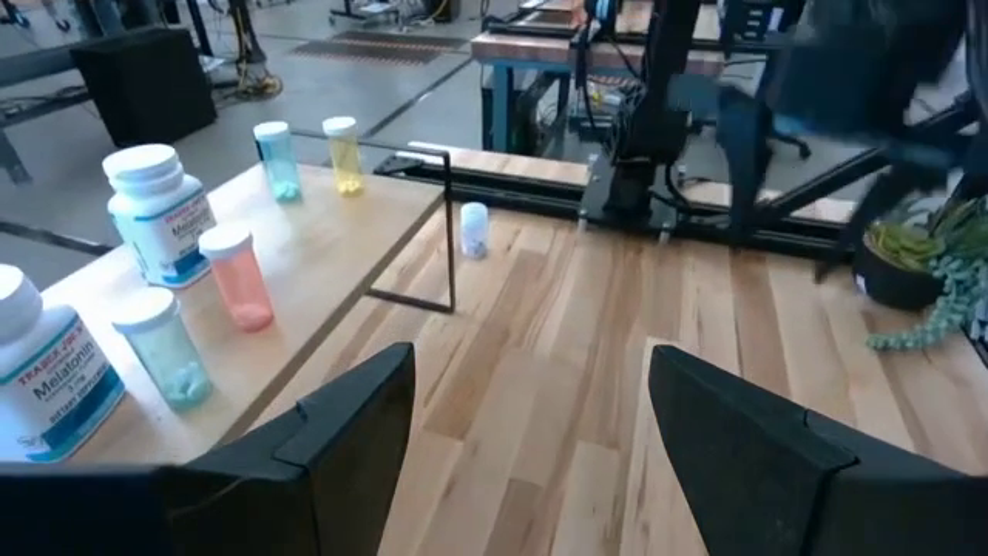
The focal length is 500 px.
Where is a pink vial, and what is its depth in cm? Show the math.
Position in the image: (224, 241)
Opposite edges: (217, 225), (264, 326)
Size in pixels = √((264 − 217)² + (326 − 225)²) = 111 px
Real size ≈ 6.5 cm
Distance = focal length × real size / size in pixels = 500 × 6.5 / 111 = 29.3 cm
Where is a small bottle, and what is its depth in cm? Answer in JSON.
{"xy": [145, 318], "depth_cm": 22.1}
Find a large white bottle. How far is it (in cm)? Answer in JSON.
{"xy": [59, 380], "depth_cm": 22.3}
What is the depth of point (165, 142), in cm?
291.9
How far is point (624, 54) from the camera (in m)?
1.50
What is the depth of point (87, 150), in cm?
287.7
